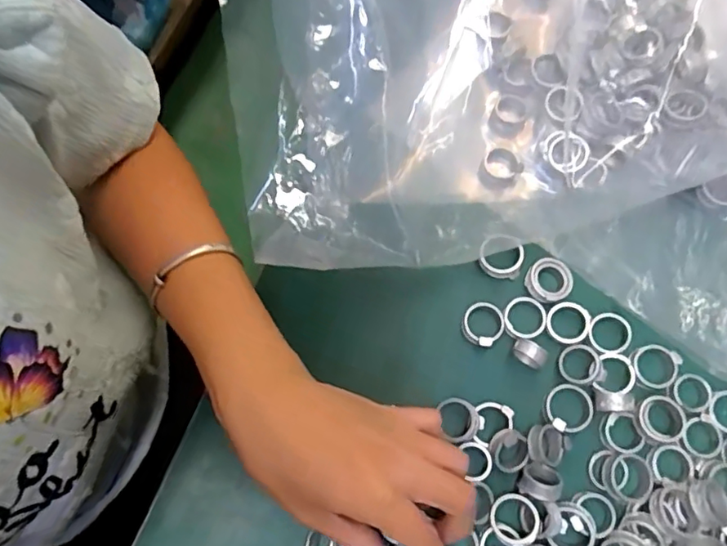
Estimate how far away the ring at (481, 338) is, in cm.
34.8
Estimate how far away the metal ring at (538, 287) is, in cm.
35.4
